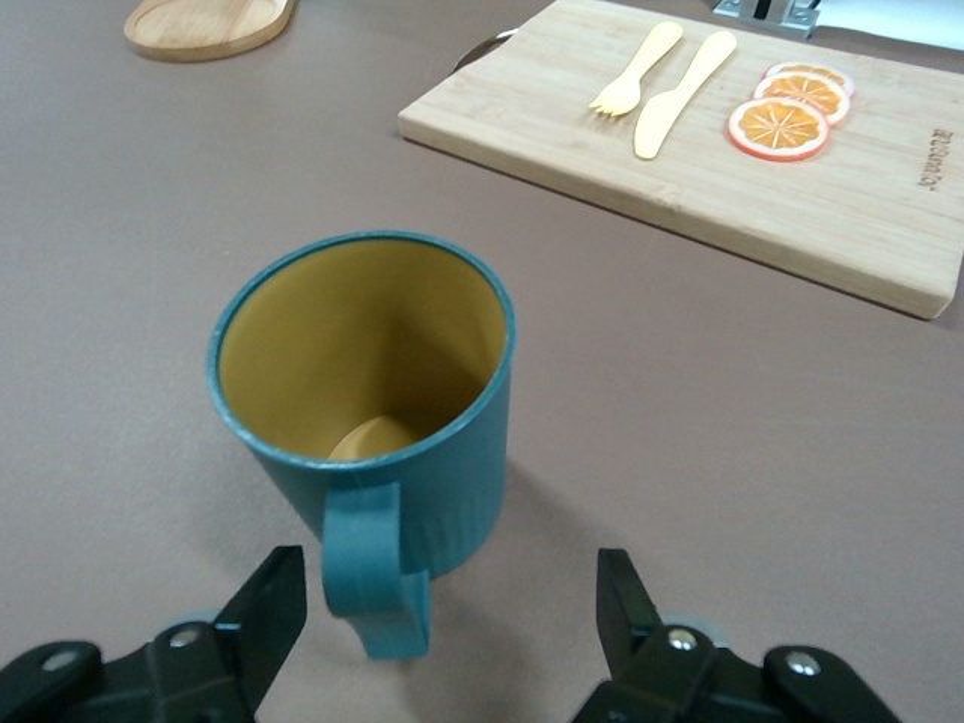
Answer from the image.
Q: Is the cup at pixel <359, 360> positioned right of where the gripper is? (yes/no)
A: no
Q: In a straight line, is the bamboo cutting board at pixel <862, 219> more than 50 cm from where the gripper's fingertips are? (yes/no)
A: no
Q: The bamboo cutting board at pixel <862, 219> remains still. In the picture, must the cup at pixel <359, 360> travel down or up to get to it?
A: up
